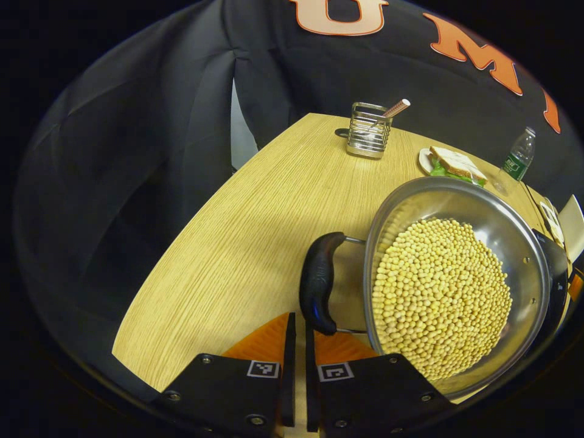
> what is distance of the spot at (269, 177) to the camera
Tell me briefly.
I'd estimate 11.0 inches.
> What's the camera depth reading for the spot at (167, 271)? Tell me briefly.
Looks like 6.9 inches.
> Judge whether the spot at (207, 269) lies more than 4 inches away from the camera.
yes
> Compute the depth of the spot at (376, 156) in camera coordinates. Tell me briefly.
Roughly 12.1 inches.
